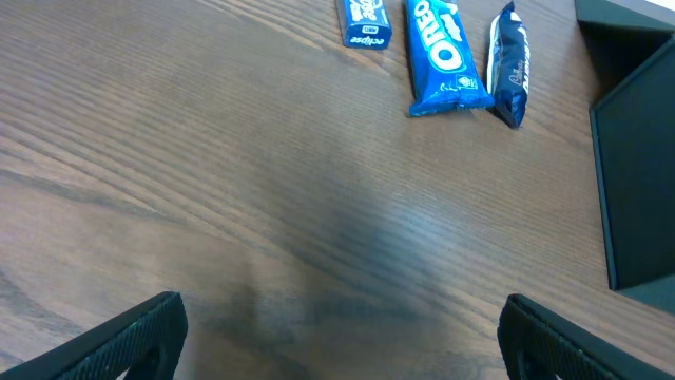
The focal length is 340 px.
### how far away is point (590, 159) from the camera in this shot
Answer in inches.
~11.1 inches.

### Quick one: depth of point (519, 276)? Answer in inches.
~8.5 inches.

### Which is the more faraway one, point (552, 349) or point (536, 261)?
Point (536, 261).

